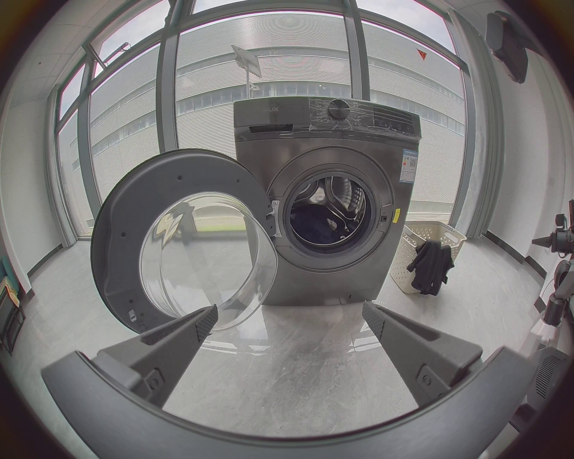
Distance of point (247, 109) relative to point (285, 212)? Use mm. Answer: About 327 mm
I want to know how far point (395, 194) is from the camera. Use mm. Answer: About 448 mm
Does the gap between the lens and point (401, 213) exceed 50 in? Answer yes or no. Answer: No
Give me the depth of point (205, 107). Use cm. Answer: About 91.4 cm
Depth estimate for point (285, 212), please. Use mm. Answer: About 496 mm
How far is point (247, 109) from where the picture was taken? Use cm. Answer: About 35.1 cm
